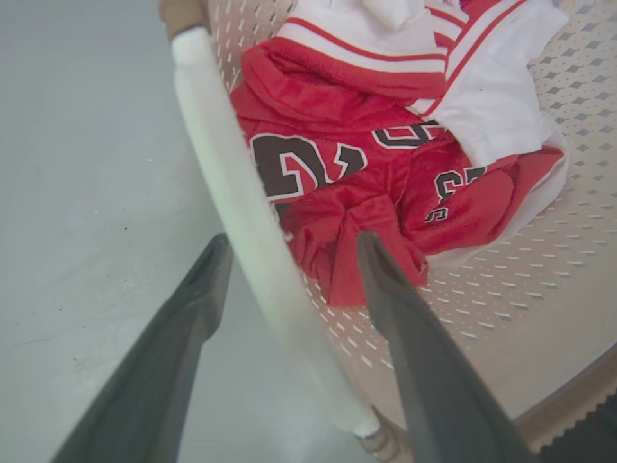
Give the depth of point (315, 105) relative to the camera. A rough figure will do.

~8 in

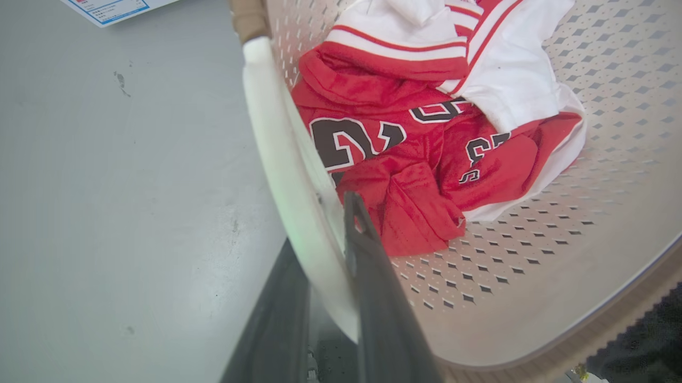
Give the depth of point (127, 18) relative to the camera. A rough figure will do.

~16 in

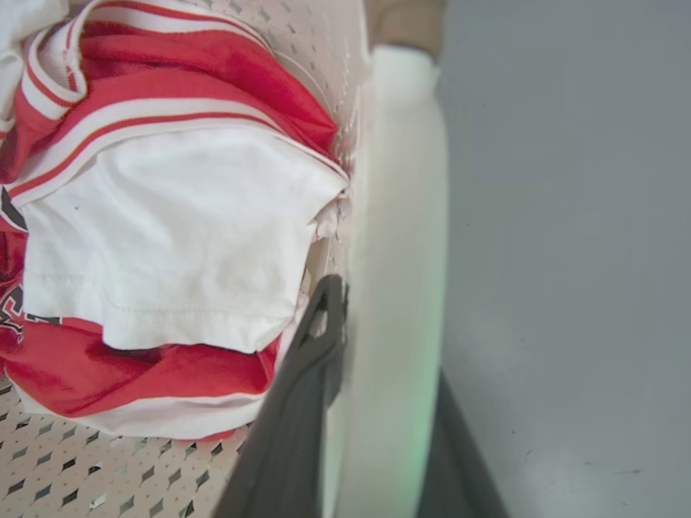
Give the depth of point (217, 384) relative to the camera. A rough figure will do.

~7 in

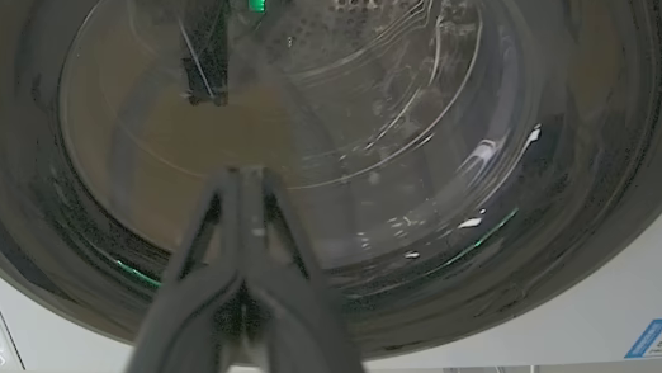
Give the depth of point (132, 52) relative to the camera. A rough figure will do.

~15 in

